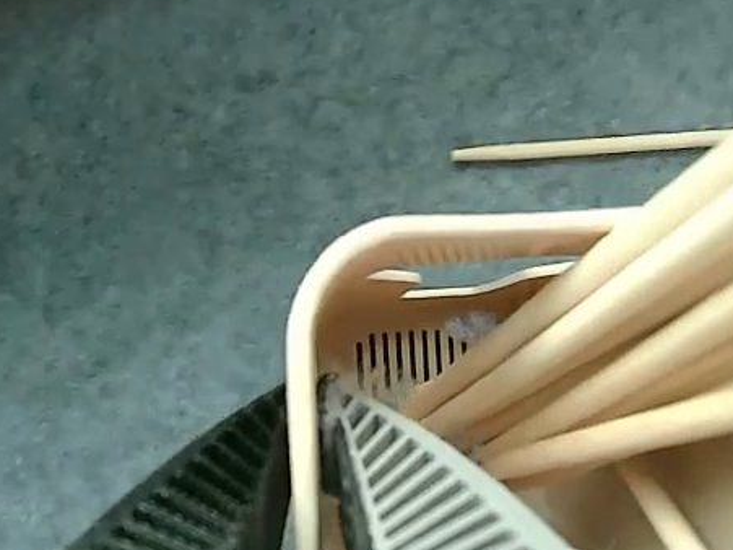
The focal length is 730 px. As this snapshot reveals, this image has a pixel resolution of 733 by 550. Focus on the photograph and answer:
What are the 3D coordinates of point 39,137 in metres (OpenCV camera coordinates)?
(-0.126, -0.053, 0.283)

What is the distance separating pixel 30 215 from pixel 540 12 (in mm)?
209

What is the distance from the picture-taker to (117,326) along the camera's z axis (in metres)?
0.27

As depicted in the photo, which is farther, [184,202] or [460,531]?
[184,202]

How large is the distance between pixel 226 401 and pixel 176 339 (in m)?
0.03

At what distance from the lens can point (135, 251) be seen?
0.28m

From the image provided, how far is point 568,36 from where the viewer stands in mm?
279

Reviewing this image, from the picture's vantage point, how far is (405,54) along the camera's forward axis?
28.1 cm

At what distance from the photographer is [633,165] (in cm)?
27.4

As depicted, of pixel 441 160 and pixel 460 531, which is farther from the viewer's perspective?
pixel 441 160

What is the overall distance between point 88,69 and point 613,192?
205mm

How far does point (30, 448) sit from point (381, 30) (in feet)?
0.67

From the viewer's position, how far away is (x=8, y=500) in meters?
0.27

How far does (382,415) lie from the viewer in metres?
0.12

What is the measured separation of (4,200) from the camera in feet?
0.92

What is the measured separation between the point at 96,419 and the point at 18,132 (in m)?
0.11

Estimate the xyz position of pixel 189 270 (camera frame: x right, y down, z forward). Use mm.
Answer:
(-67, -2, 276)

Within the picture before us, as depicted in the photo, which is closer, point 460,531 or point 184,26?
point 460,531

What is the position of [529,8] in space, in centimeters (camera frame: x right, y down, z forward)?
(6.1, -10.0, 28.1)

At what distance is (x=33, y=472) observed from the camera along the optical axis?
27.0 centimetres

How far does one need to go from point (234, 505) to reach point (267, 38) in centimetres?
22.1
